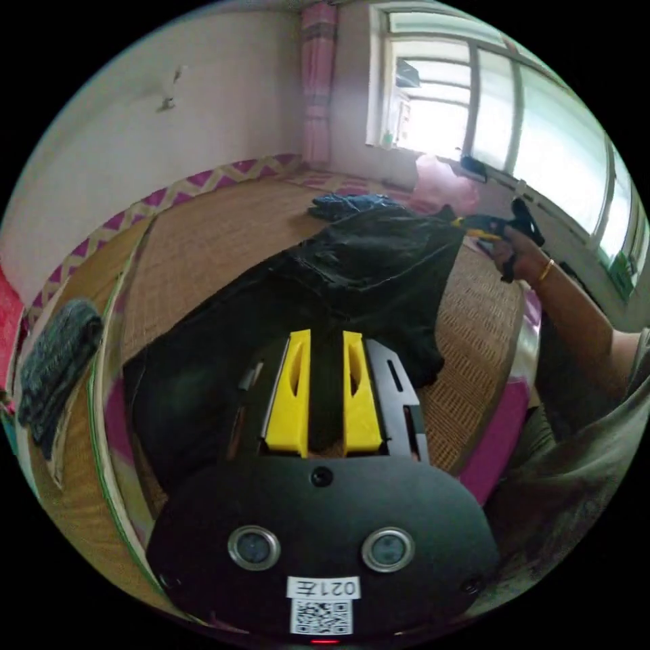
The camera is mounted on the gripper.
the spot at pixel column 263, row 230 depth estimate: 21 inches
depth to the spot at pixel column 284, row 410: 3 inches
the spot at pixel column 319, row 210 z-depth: 24 inches
